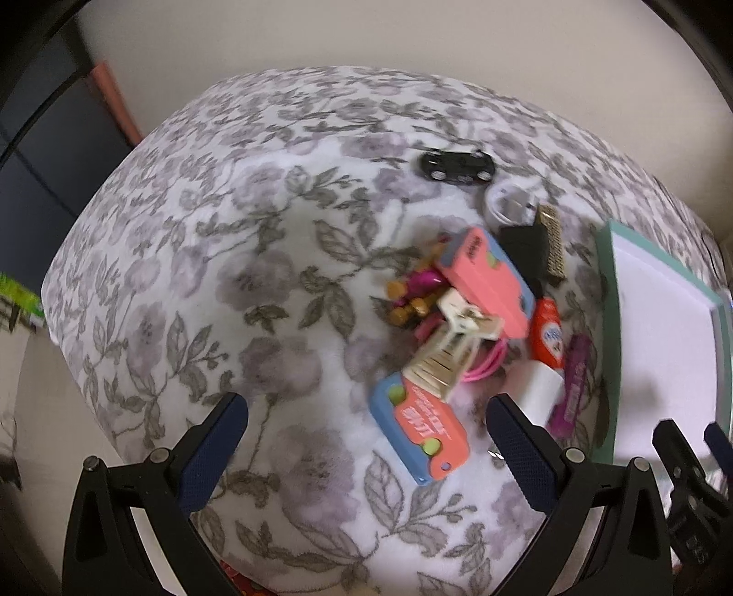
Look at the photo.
The orange bottle at pixel (547, 335) and the cream clip at pixel (454, 338) differ in depth, and the closer of them is the cream clip.
The spot at (383, 80) appears at a camera distance of 34.7 centimeters.
When the white box at pixel (539, 390) and the black toy car at pixel (456, 168) are compared by distance to the camera, the closer is the white box.
In the real scene, the floral blanket at pixel (207, 274) and the black block at pixel (523, 253) are separated by 25.9 centimeters, point to point.
